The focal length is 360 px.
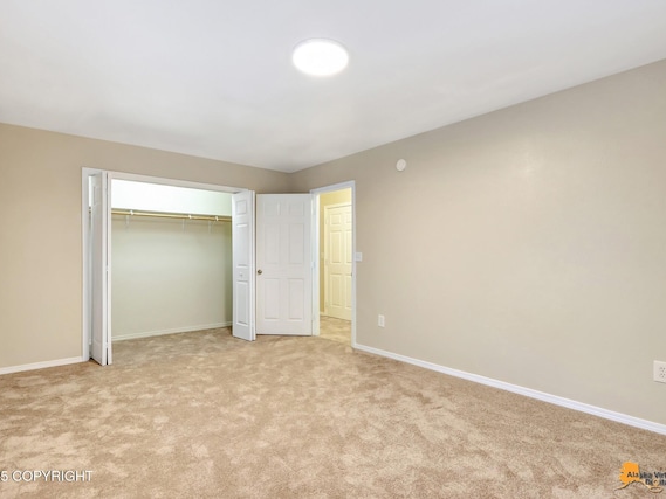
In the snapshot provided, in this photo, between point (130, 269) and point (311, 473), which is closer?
point (311, 473)

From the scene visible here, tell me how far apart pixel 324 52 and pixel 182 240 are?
3.99 meters

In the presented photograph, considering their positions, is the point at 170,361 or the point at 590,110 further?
the point at 170,361

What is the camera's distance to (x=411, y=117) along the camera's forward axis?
10.8 ft

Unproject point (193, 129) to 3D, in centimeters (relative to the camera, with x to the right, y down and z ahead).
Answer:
(-138, -120, 364)

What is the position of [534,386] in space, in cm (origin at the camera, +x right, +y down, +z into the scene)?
(160, 109, 285)

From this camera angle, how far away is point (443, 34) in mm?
2055

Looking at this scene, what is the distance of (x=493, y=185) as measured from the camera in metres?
3.12

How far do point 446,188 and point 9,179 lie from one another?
418 centimetres

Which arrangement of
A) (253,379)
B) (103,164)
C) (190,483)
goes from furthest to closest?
(103,164), (253,379), (190,483)

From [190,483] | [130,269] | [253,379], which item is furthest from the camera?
[130,269]

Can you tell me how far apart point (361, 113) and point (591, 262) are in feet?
7.12

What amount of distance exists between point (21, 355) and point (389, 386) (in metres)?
3.53

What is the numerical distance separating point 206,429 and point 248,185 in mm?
3496

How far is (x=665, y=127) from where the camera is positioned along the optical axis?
228cm

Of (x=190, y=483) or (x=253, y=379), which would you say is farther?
(x=253, y=379)

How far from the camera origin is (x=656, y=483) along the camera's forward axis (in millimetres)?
1792

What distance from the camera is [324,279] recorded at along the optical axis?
6.85 metres

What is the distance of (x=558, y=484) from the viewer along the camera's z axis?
177 cm

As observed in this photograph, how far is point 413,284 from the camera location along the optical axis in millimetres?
3780

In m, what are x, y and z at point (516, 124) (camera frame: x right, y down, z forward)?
(1.52, -1.03, 2.97)

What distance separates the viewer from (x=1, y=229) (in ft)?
11.4

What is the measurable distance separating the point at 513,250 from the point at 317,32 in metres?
2.23
